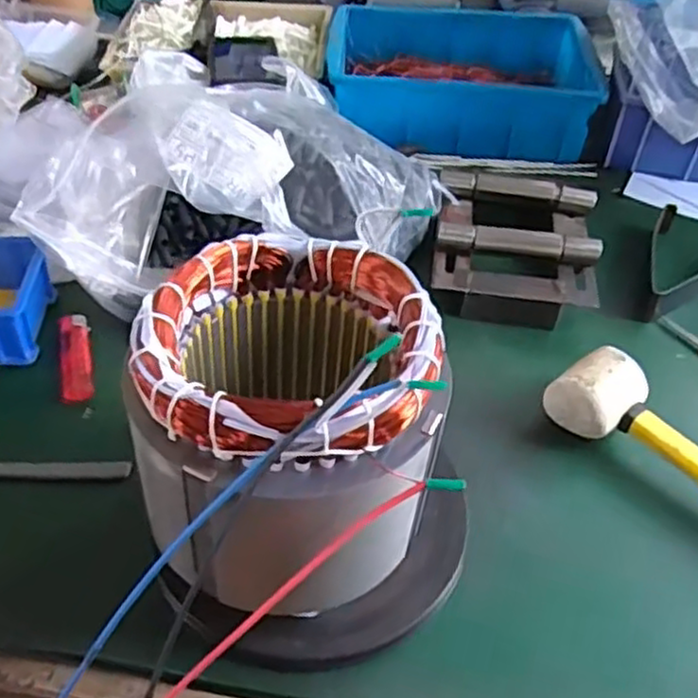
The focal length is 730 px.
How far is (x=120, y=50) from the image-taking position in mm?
839

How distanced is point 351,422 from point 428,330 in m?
0.064

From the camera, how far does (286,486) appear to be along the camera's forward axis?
1.028 ft

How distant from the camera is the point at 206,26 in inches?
34.87

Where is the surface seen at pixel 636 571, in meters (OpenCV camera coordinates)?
(0.177, 0.138, 0.455)

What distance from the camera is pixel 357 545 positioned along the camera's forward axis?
37.1cm

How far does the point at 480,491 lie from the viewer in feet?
1.592

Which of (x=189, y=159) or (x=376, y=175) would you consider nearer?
(x=189, y=159)

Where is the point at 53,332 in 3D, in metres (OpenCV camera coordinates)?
(-0.235, -0.013, 0.577)

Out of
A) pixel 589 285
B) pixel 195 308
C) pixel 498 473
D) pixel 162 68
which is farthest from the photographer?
pixel 162 68

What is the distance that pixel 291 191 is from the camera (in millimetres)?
620

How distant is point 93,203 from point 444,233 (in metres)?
0.305

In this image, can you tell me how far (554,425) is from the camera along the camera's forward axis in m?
0.522

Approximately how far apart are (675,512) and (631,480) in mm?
33

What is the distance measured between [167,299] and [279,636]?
189 millimetres

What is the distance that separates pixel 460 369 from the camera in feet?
1.825

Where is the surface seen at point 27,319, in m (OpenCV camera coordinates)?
(-0.241, -0.022, 0.542)

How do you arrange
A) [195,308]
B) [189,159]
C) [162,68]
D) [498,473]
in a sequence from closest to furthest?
[195,308] → [498,473] → [189,159] → [162,68]

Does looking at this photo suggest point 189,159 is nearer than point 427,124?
Yes

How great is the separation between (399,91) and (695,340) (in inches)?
15.51

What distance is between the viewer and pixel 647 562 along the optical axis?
0.459 m

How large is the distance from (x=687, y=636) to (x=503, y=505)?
0.415 feet

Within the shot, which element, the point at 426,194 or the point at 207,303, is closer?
the point at 207,303
